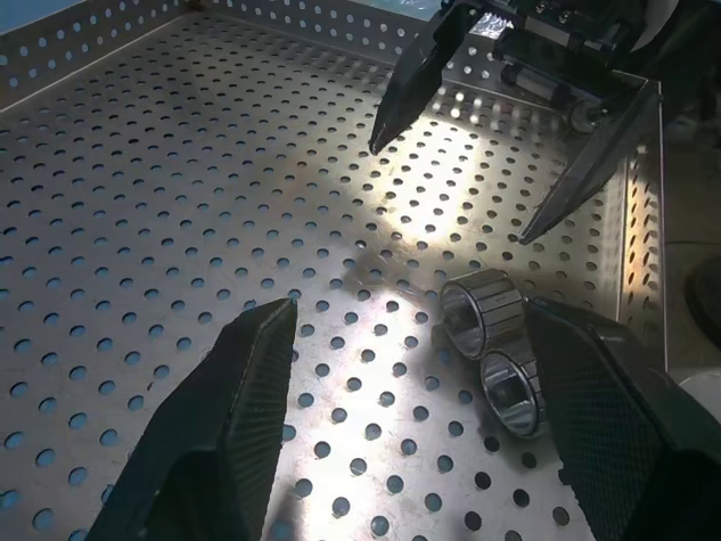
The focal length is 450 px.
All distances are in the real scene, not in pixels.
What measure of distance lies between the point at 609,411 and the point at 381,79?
1.122 ft

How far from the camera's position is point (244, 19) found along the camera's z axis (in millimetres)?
409

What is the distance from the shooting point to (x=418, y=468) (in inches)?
6.57

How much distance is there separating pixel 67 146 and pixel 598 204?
0.34 metres

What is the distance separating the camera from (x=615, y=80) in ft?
0.59

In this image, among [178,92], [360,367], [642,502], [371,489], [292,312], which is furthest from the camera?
[178,92]

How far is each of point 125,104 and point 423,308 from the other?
25.6cm

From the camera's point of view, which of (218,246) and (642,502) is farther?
(218,246)

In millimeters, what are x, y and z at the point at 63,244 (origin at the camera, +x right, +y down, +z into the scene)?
(-151, -13, 227)

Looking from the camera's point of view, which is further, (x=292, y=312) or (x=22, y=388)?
(x=22, y=388)

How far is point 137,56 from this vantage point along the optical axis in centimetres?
36.0

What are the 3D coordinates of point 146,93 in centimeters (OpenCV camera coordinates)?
(-15.4, -12.7, 32.3)

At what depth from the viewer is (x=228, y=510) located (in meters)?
0.06

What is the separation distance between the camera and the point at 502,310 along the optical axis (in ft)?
0.59

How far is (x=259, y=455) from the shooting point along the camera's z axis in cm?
7.3

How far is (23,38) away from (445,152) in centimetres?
28.9

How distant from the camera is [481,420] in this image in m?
0.18

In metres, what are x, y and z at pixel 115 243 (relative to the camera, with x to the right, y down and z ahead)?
(-0.125, -0.014, 0.230)

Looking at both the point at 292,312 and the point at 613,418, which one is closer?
the point at 613,418

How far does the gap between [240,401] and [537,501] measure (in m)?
0.14

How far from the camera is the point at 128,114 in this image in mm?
305

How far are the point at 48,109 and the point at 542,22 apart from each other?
12.28 inches

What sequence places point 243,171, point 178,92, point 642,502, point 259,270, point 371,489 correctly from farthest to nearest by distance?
point 178,92, point 243,171, point 259,270, point 371,489, point 642,502
